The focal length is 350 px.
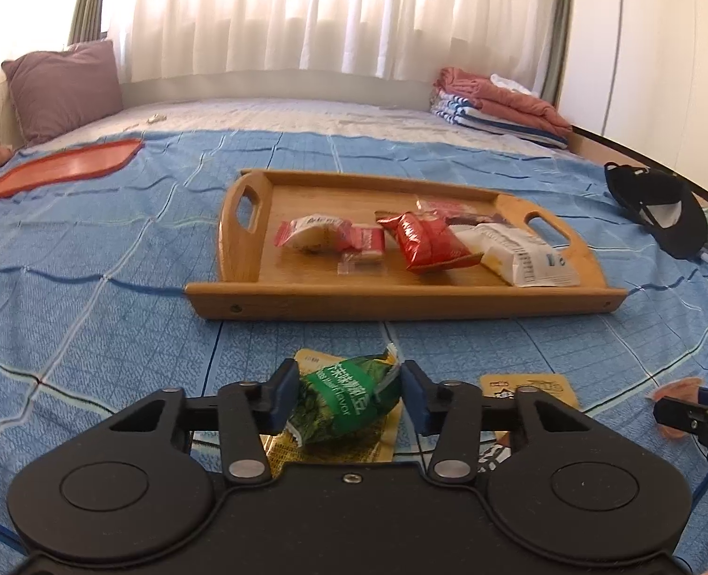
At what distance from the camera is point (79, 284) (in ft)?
0.70

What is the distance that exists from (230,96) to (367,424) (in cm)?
164.1

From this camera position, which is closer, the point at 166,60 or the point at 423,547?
the point at 423,547

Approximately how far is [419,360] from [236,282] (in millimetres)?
127

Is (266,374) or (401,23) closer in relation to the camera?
(266,374)

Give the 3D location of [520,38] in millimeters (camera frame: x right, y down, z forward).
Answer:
(862, -1280, 1316)

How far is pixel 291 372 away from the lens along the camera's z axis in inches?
4.92

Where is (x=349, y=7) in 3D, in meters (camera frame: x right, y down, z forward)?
(-0.020, -1.228, 1.179)

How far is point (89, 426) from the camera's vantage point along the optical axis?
128 mm

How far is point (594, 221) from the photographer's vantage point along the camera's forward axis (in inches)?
19.37

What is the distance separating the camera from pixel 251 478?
5.8cm

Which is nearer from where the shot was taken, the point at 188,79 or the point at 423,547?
the point at 423,547

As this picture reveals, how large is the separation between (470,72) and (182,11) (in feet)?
4.63

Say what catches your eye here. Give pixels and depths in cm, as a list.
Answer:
- blue checked bedspread (95,268): 23.3 cm

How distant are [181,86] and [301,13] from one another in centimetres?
63.8

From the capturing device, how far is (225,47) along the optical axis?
3.991 ft

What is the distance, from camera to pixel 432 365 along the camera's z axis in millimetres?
204

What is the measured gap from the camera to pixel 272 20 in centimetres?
118.0
